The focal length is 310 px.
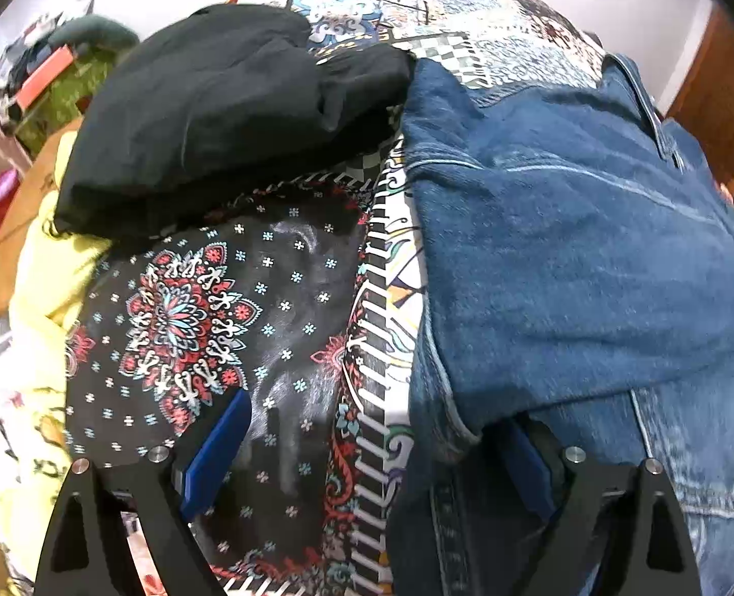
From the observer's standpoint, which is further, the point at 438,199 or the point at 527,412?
the point at 438,199

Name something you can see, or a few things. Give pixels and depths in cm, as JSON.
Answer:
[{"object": "bare patterned bedspread", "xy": [178, 313], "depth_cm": 13.1}, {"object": "black garment", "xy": [203, 105], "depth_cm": 11.2}]

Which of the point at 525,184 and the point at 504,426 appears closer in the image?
the point at 504,426

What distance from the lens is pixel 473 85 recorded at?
204 mm

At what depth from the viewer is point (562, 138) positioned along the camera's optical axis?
145 millimetres

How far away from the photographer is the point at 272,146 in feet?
0.421

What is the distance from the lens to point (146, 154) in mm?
120

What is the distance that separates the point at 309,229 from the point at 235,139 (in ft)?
0.251

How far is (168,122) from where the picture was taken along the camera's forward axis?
11.4 cm

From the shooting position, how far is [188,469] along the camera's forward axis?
61 millimetres

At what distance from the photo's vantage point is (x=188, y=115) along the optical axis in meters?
0.113

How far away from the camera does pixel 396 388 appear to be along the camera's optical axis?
0.121m

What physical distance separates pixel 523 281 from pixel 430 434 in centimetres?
6.4

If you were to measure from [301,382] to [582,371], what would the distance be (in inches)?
4.91

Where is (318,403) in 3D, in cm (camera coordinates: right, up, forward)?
(-2.4, -5.1, 14.5)

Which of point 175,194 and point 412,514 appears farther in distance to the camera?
point 175,194

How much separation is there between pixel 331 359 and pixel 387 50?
0.191m

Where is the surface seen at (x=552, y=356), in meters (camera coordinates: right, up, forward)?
(0.061, -0.019, 0.089)
